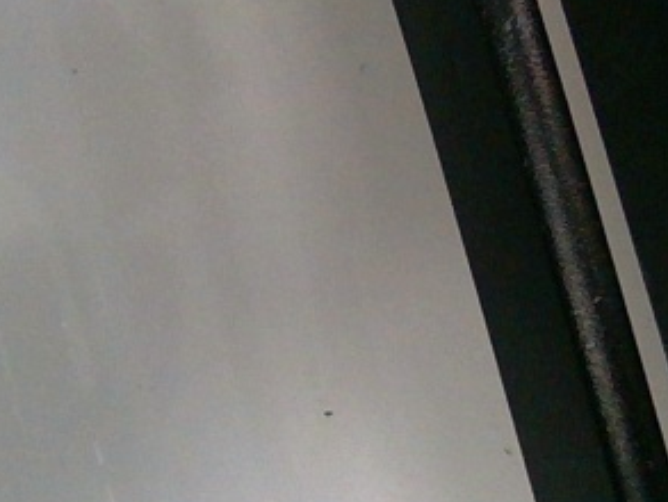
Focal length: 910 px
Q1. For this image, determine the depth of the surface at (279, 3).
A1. It's roughly 260 millimeters from the lens.

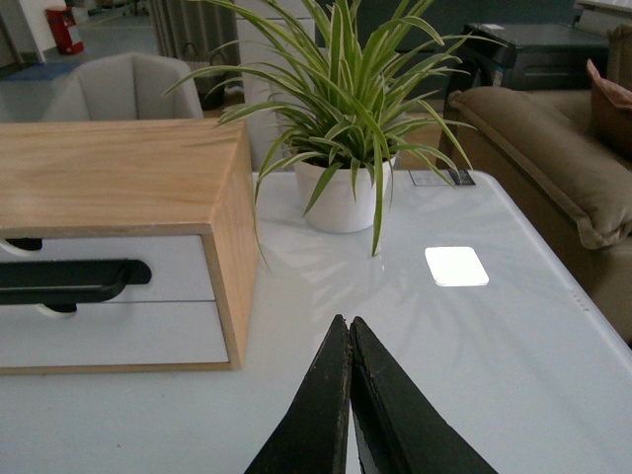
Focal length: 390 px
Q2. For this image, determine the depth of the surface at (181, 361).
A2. It's roughly 446 millimeters from the lens.

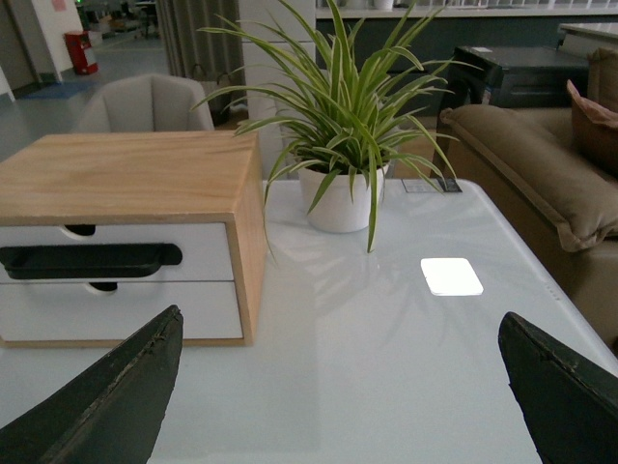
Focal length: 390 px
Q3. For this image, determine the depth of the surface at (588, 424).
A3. It's roughly 72 millimeters from the lens.

